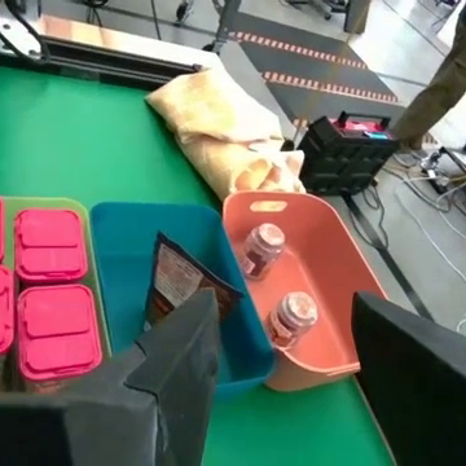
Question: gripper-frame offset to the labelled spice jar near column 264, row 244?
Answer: 0.1 in to the right, 4.2 in down, 12.4 in forward.

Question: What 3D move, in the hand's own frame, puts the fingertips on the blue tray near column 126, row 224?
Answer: 5.2 in to the left, 3.0 in down, 11.3 in forward.

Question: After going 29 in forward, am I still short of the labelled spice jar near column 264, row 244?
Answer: No.

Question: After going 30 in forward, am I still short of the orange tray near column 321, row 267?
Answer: No.

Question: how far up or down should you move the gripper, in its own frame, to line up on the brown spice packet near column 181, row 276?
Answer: 3.6 in down.

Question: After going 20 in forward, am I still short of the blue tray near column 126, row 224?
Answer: No.

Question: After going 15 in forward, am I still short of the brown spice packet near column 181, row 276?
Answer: No.

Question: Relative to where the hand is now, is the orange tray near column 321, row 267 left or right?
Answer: Right.

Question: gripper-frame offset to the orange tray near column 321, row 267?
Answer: 2.8 in to the right, 6.0 in down, 14.0 in forward.

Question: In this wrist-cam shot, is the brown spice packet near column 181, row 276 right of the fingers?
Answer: No.

